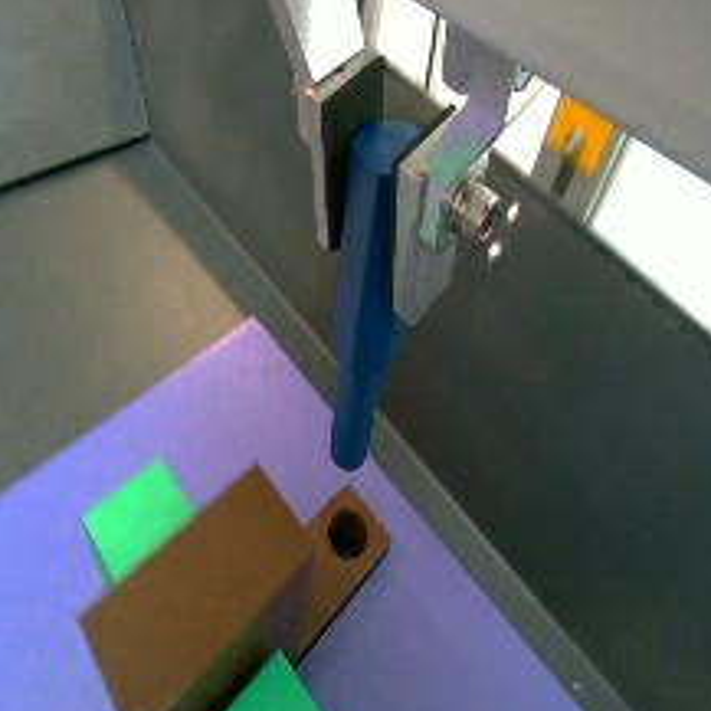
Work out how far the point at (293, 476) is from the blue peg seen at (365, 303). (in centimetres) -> Straight line: 13.2 centimetres.
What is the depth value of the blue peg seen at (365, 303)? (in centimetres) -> 14.3 centimetres, roughly.
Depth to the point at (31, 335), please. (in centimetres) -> Its depth is about 33.5 centimetres.
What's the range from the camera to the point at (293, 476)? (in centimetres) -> It's 25.8 centimetres away.
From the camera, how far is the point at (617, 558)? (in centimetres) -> It's 27.4 centimetres away.
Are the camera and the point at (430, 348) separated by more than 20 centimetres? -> Yes.
